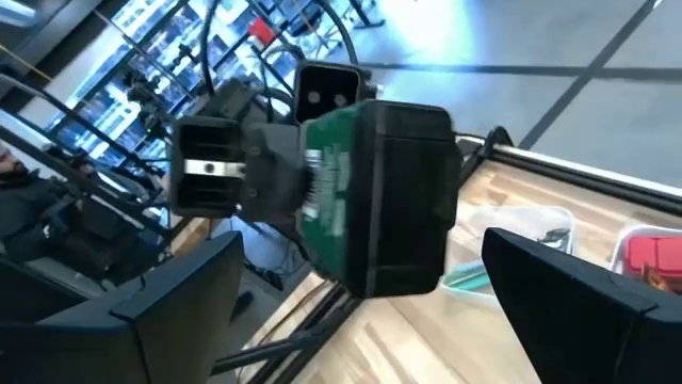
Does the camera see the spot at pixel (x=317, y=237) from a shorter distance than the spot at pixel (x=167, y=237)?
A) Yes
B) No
A) Yes
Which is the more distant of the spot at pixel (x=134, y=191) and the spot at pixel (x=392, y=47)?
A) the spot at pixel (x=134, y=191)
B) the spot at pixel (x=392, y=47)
B) the spot at pixel (x=392, y=47)
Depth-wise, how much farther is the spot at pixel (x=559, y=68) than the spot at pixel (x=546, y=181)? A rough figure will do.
4 feet
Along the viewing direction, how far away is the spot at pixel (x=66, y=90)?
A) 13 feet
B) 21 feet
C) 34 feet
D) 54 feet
A) 13 feet
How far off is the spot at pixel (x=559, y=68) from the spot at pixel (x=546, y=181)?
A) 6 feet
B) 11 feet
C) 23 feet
A) 6 feet
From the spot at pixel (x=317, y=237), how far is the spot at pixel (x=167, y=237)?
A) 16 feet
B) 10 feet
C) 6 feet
C) 6 feet
